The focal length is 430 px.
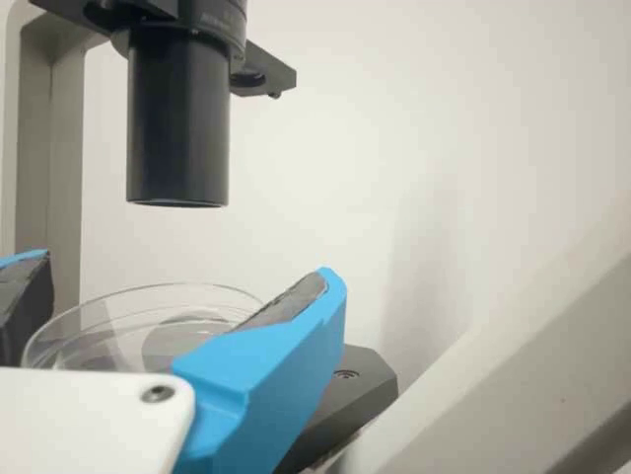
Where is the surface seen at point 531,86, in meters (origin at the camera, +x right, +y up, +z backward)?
(0.171, 0.118, -0.343)

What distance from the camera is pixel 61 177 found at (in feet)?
0.908

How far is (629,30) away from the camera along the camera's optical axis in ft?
1.004

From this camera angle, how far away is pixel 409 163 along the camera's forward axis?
1.317 feet

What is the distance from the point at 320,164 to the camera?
0.452 meters

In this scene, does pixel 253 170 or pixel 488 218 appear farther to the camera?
pixel 253 170

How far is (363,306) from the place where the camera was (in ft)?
1.451

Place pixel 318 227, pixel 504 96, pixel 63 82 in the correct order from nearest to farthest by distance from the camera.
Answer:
pixel 63 82
pixel 504 96
pixel 318 227

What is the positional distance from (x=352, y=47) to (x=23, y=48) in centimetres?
28.0

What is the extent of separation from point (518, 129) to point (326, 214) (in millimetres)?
194

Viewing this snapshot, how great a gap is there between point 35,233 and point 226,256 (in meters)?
0.273

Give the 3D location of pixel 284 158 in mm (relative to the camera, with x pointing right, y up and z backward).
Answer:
(-35, 86, -476)

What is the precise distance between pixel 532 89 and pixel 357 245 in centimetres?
20.3

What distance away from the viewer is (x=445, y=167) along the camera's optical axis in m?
0.384

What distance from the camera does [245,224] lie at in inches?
20.27

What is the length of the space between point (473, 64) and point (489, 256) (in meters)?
0.164

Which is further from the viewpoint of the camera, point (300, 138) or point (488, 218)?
point (300, 138)

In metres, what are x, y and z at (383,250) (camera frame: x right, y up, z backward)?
(0.066, -0.014, -0.424)

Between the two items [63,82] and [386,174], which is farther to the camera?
[386,174]

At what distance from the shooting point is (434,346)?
16.11 inches

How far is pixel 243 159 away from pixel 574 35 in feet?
1.115

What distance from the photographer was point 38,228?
26.9 centimetres

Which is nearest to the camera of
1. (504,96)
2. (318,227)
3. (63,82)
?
(63,82)
